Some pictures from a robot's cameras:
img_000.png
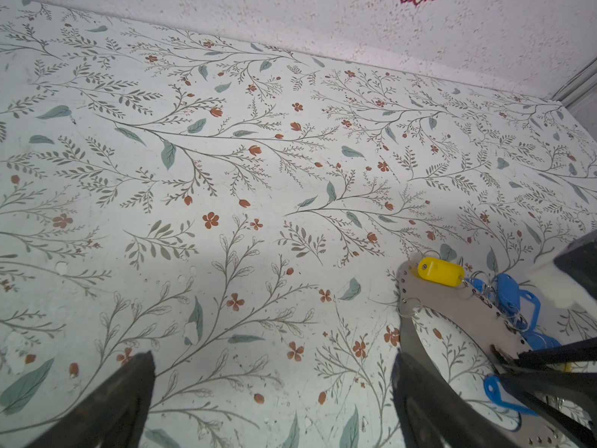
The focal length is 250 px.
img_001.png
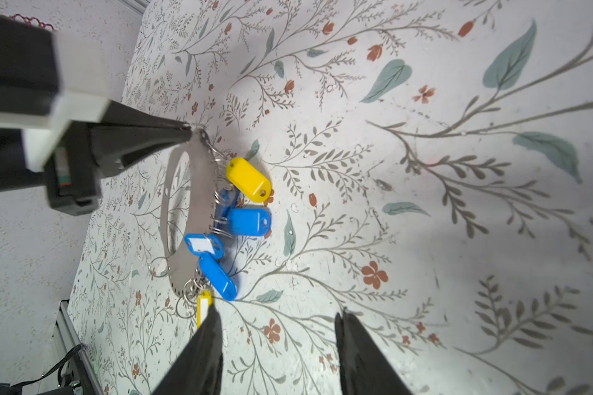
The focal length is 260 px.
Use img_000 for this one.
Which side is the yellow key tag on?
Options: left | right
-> right
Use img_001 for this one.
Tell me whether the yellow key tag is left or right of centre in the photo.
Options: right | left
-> left
